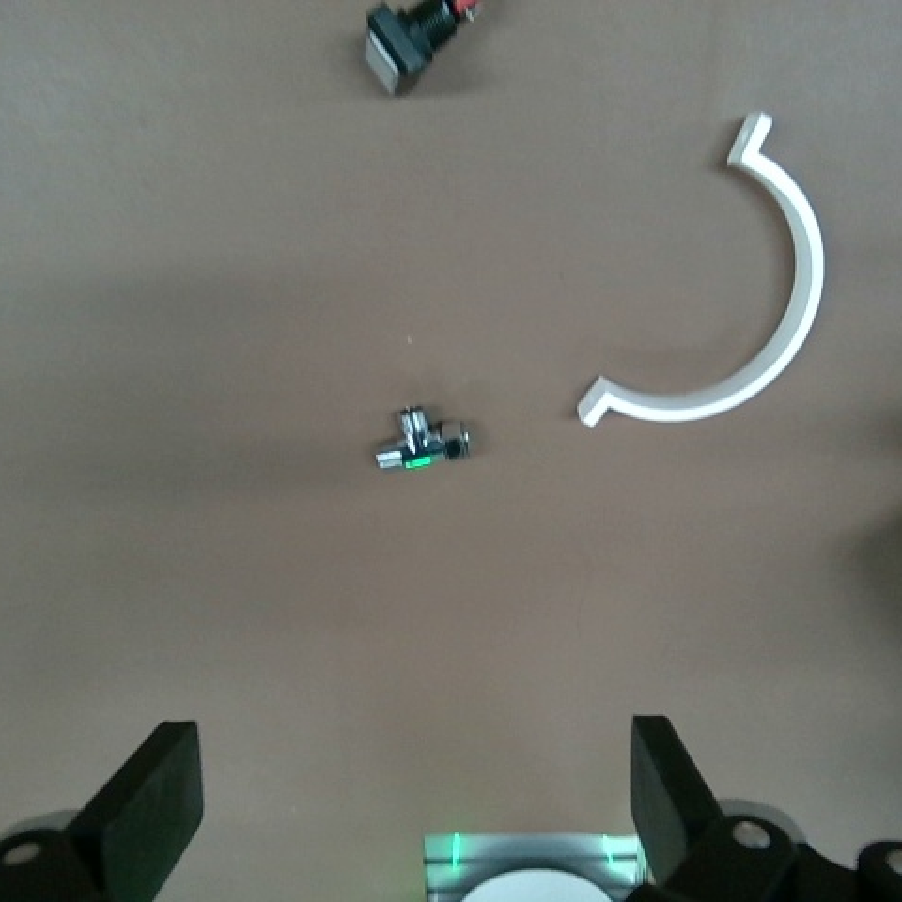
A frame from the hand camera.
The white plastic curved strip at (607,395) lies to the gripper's right.
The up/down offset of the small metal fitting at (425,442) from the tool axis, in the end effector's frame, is 4.7 cm up.
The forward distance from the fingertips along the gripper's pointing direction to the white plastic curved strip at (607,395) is 28.7 cm.
